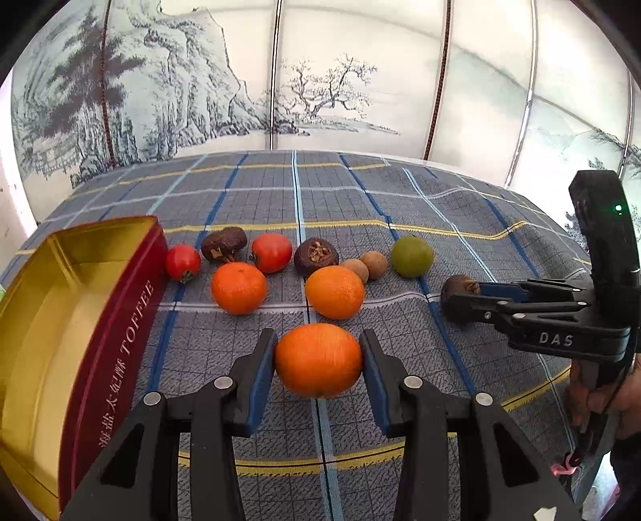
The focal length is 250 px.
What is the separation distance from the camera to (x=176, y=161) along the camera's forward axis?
0.453m

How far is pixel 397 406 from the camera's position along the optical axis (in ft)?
0.216

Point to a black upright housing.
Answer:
(605,241)

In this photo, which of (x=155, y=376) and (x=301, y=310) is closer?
(x=155, y=376)

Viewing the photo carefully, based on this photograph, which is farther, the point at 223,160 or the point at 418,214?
the point at 223,160

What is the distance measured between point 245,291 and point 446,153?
84.2 centimetres

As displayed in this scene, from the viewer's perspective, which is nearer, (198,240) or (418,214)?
(198,240)

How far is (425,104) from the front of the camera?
575mm

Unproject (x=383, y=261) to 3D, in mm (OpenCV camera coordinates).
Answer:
(52, -9, 196)

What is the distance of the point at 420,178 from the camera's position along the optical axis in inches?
15.57

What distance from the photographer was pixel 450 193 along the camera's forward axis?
1.170 ft

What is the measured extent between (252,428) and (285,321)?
106 mm

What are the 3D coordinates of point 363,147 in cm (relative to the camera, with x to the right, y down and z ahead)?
(13.4, -37.5, 66.2)

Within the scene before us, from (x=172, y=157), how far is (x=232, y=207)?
1.571ft

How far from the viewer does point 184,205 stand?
28.6 centimetres

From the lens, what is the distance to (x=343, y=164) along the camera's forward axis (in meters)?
0.446

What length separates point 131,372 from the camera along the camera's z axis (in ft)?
0.371

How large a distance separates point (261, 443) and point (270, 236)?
14.8cm
